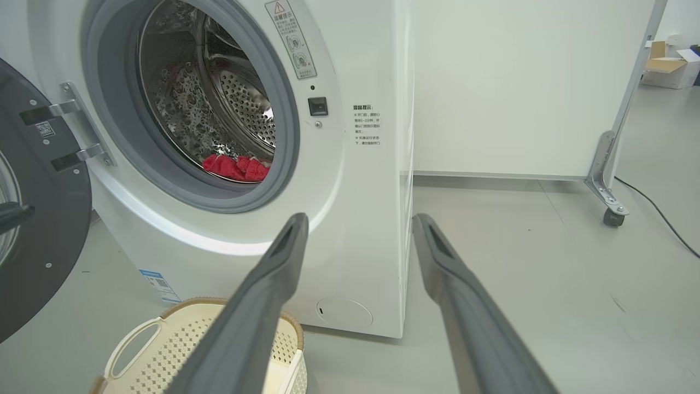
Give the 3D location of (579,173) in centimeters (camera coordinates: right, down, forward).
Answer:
(71.6, -6.7, 80.7)

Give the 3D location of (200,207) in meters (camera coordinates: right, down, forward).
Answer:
(-0.239, 0.021, 0.440)

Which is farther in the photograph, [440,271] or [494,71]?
[494,71]

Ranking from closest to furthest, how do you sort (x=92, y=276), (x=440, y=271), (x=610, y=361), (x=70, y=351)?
(x=440, y=271) → (x=610, y=361) → (x=70, y=351) → (x=92, y=276)

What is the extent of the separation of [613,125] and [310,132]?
0.857m

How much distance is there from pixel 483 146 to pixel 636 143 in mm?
877

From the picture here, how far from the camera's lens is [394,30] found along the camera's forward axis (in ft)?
0.778

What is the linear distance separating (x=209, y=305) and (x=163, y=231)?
0.154 metres

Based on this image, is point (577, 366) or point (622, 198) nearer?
point (577, 366)

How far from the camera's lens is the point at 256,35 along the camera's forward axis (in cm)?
27.7

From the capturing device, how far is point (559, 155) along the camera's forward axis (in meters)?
0.791

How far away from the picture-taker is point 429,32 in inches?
27.25

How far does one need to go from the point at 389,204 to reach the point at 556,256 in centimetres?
59.4

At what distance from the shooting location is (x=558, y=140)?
2.516ft

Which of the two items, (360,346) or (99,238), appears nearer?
(360,346)

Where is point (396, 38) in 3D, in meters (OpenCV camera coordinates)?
(0.044, -0.141, 0.242)

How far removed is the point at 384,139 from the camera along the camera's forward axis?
29.3 centimetres

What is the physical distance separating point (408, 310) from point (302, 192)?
0.372 meters

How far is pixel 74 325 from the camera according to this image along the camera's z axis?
619mm

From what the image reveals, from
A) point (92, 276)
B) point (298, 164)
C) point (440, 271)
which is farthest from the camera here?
point (92, 276)

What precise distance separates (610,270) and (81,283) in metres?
1.384

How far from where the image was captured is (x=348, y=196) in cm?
34.2

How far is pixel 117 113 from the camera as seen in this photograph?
38.8 cm
